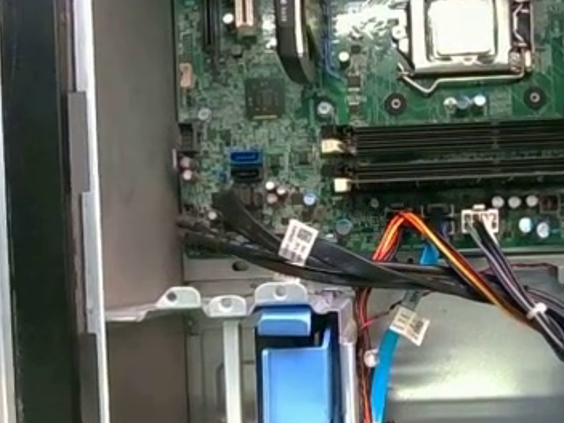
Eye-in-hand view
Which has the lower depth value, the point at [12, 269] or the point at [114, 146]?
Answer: point at [12, 269]
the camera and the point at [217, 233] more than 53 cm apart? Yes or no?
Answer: No
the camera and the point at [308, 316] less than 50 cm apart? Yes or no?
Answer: Yes
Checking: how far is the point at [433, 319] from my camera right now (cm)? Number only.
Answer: 35.1
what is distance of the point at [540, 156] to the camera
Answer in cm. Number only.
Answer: 32.8
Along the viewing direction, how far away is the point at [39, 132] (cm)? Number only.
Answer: 20.6
